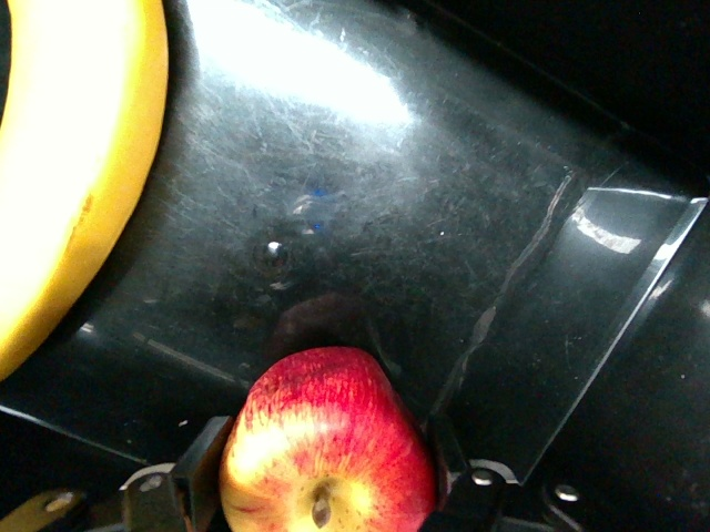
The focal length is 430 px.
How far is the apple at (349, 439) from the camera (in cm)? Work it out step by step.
Real size ≈ 6.1 cm
Opposite edges: (229, 439), (422, 439)
Apparent size = 422 - 229 = 193 px
Depth = focal length * real size / apparent size = 430 * 6.1 / 193 = 13.6 cm
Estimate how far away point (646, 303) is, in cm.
17.9
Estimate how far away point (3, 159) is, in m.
0.12
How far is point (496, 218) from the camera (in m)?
0.17
